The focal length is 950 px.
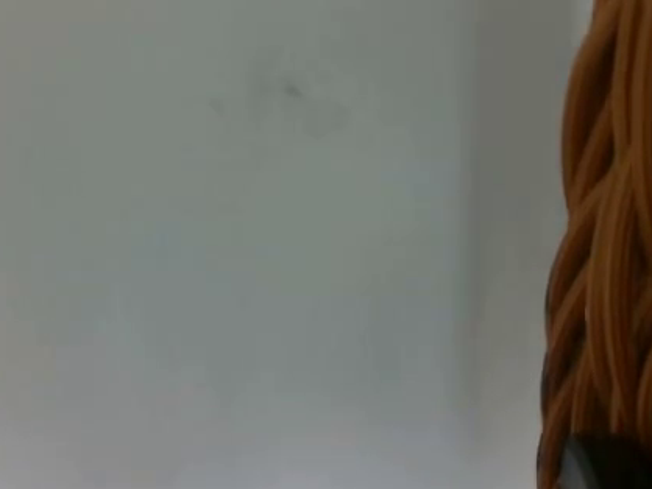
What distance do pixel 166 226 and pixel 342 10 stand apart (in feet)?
0.281

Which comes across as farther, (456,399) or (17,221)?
(456,399)

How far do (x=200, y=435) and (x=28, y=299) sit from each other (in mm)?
70

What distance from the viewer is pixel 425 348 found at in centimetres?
33.0

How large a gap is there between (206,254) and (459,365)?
10.3cm

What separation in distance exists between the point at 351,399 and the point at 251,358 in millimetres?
40

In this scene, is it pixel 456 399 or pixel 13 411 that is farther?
pixel 456 399

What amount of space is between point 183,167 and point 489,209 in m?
0.109

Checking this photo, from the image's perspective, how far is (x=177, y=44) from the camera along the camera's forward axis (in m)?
0.275

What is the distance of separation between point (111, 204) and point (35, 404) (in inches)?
2.45

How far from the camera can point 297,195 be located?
29.9 cm

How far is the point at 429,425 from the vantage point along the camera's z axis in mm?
337

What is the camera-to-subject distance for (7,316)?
26.9cm

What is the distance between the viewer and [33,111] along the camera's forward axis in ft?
0.858

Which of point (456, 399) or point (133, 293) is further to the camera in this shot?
point (456, 399)

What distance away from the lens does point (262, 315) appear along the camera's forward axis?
30.2cm

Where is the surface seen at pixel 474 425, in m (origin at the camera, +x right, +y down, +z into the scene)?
(0.053, 0.065, 0.345)

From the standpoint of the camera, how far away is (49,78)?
0.262 meters

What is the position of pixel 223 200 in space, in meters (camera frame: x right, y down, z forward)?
(-0.031, -0.014, 0.289)

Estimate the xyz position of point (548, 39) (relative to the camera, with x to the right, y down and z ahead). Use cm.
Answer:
(7.4, -6.9, 32.6)

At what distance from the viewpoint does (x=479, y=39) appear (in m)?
0.315
